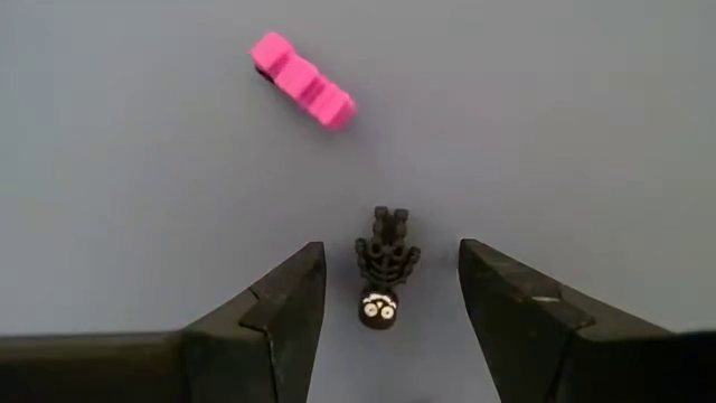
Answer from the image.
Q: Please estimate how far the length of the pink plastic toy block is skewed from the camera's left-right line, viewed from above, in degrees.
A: ~43 deg
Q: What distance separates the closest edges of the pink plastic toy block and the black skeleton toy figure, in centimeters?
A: ~2.5 cm
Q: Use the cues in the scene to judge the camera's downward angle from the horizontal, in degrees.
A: ~87 deg
